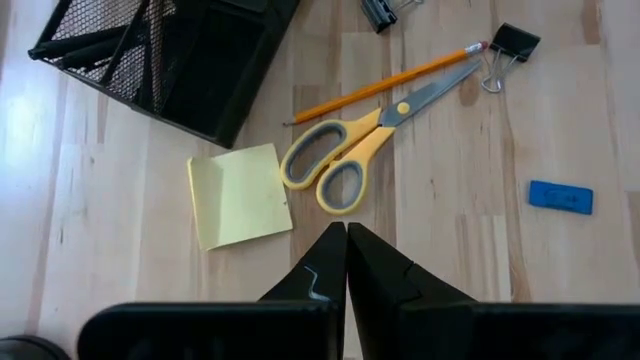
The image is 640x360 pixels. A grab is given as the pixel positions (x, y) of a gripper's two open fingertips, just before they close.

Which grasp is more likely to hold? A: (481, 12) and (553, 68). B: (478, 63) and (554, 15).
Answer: A

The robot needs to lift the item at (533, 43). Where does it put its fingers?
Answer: [[482, 20], [548, 62]]

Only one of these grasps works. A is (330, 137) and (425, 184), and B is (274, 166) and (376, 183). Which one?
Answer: B

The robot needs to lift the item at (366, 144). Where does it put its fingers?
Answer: [[290, 135], [378, 187]]

